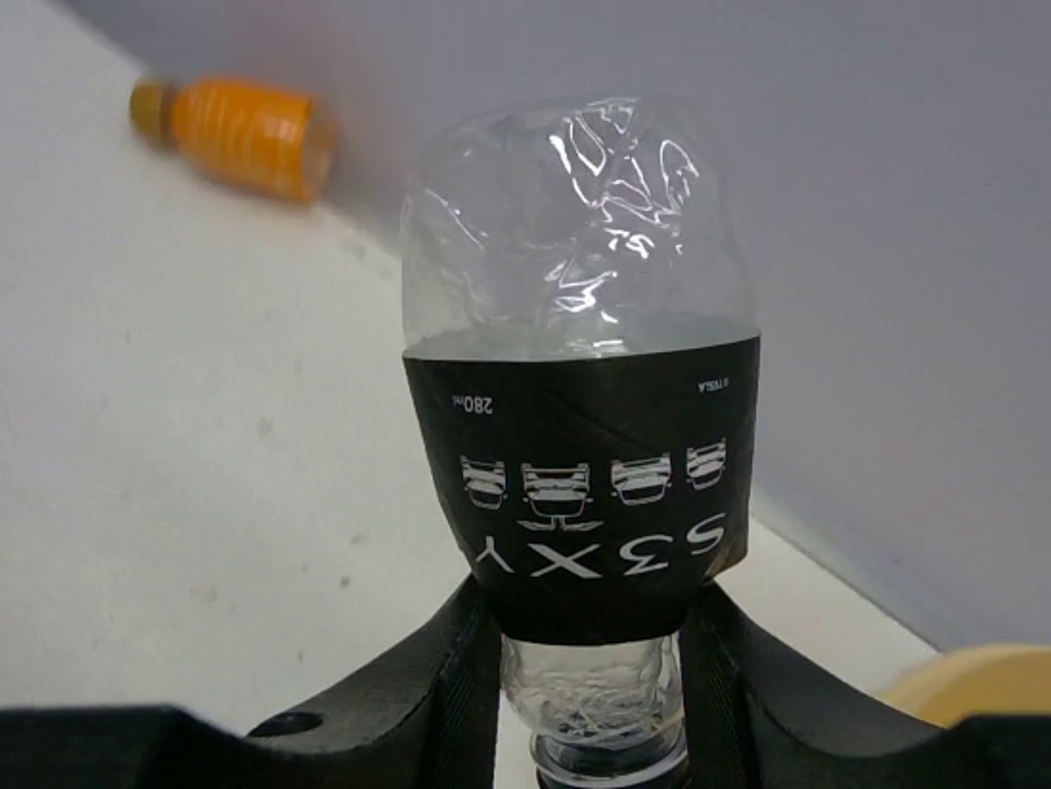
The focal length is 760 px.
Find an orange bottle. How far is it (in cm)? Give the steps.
Position in the image: (265, 138)
Opposite edges: (219, 177), (243, 82)
Size in the image = sqrt((243 - 219)^2 + (177 - 82)^2) = 98 px
Real size ≈ 6.5 cm
Distance = focal length * real size / size in the image = 760 * 6.5 / 98 = 50.4 cm
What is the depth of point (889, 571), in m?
0.58
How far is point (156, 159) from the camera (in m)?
0.56
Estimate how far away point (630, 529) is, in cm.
10.7
